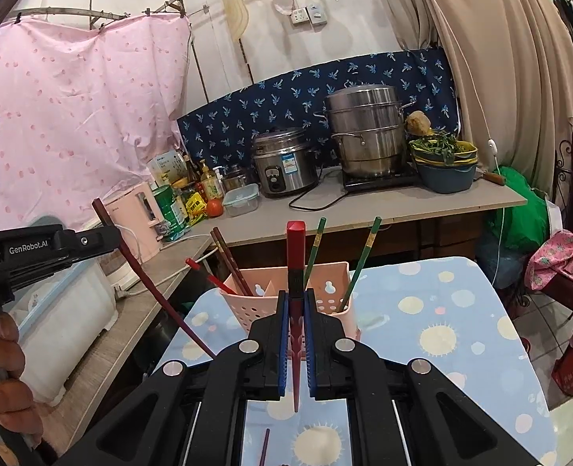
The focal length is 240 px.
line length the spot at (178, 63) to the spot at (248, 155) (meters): 0.699
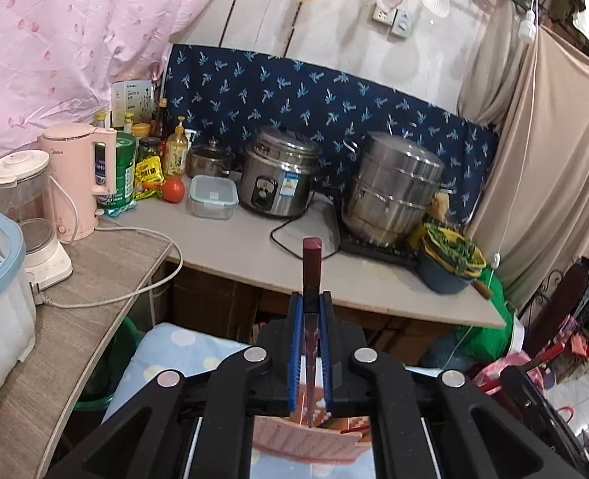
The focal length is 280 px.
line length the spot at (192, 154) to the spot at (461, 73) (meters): 1.229
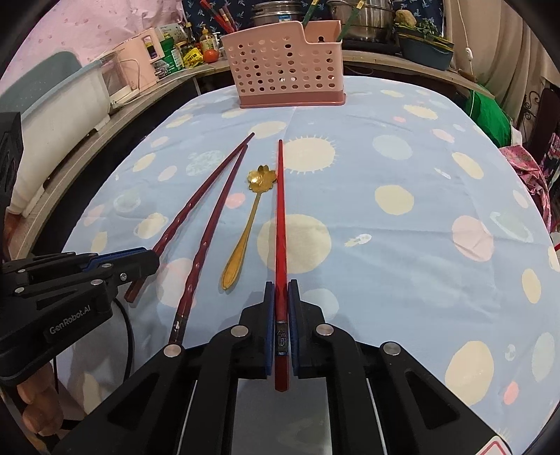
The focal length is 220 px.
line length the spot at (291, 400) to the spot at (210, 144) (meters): 0.297
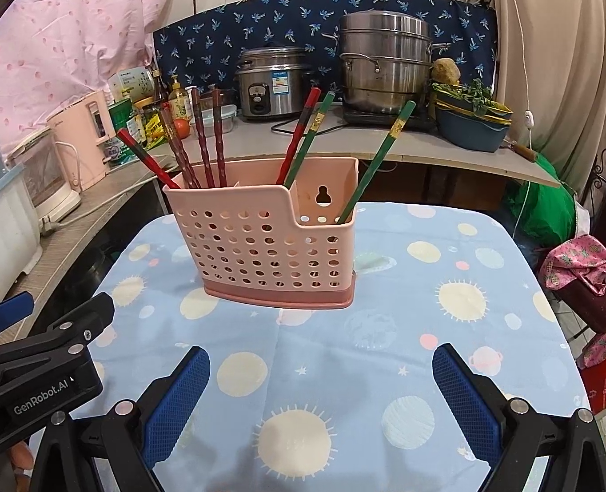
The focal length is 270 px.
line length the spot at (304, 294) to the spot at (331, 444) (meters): 0.155
